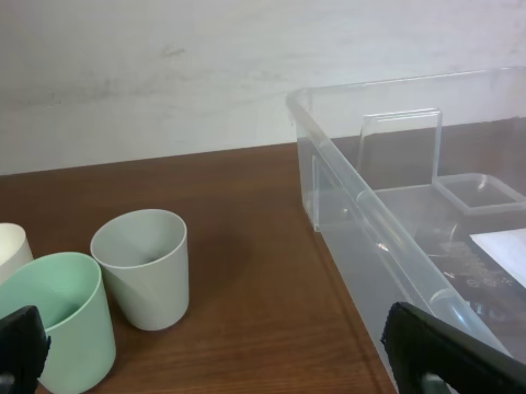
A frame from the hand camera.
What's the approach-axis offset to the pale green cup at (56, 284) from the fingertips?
151 millimeters.
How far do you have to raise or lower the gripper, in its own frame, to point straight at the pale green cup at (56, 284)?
113 millimeters down.
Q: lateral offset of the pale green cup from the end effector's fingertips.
129 millimeters left.
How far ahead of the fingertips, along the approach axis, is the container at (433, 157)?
346 millimeters.
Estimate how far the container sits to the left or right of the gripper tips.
265 millimeters right.
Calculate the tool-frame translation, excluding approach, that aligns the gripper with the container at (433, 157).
265 millimeters right, 75 millimeters down.
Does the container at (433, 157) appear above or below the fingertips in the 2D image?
Above.
